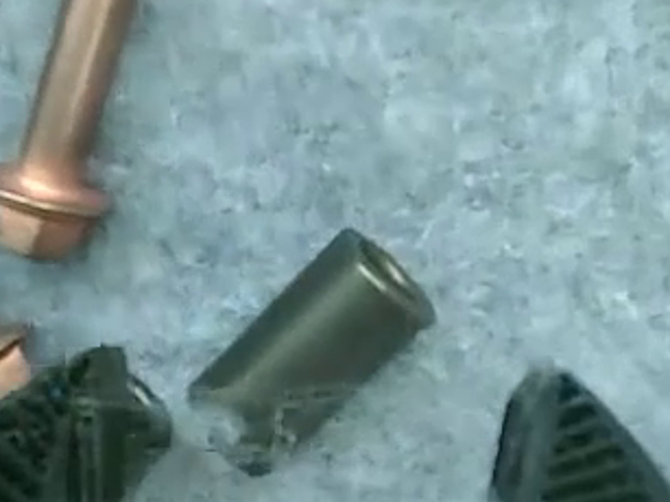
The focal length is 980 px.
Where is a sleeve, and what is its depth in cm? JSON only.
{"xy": [315, 348], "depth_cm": 13.7}
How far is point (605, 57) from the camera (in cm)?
13.6
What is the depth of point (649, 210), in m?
0.139
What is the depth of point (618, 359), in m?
0.144
